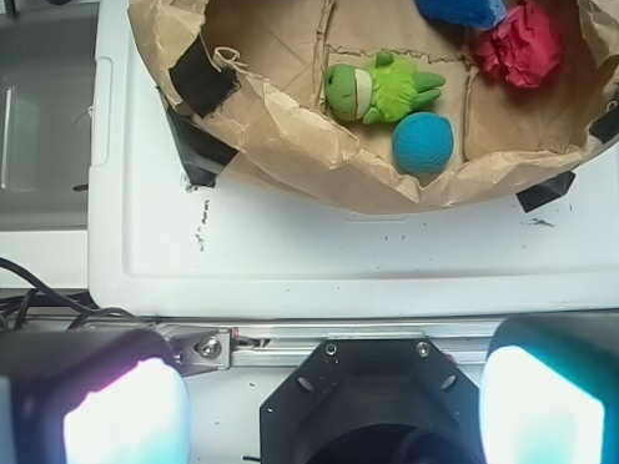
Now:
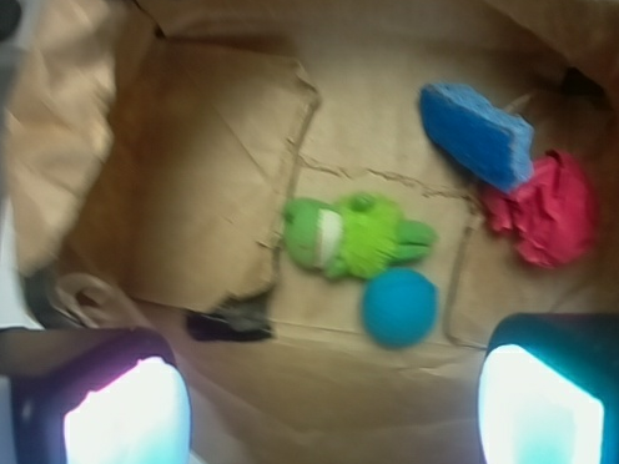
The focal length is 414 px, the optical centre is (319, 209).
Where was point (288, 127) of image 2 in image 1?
[317, 22]
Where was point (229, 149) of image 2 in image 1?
[271, 47]
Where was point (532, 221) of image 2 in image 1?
[513, 53]
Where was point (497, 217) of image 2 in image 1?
[487, 59]
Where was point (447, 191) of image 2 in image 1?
[446, 57]
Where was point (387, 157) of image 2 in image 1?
[396, 37]
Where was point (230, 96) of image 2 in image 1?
[267, 7]
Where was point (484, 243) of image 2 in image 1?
[482, 90]
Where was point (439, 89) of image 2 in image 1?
out of view
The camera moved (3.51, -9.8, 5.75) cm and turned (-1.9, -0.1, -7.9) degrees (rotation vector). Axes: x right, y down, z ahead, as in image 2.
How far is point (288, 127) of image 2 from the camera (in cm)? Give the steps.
In image 1: (317, 22)
Lens distortion: small
Corrected for the turn = (317, 22) rotated by (1.9, 0.1, 7.9) degrees = (345, 7)
Shift in y = 7 - 127 = -120 px
Pixels from centre = 7 - 209 = -202 px
Depth = (focal length · move down - pixels from centre · move ahead) / shift = (414 · (-9.8) - (-202) · 5.75) / (-120) = (-4057.2 - (-1161.5)) / (-120) = -2895.7 / (-120) = 24.1 cm
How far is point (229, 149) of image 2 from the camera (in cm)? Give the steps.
In image 1: (271, 47)
Lens distortion: small
Corrected for the turn = (271, 47) rotated by (1.9, 0.1, 7.9) degrees = (295, 26)
Shift in y = 26 - 149 = -123 px
Pixels from centre = 26 - 209 = -183 px
Depth = (focal length · move down - pixels from centre · move ahead) / shift = (414 · (-9.8) - (-183) · 5.75) / (-123) = (-4057.2 - (-1052.25)) / (-123) = -3004.95 / (-123) = 24.4 cm
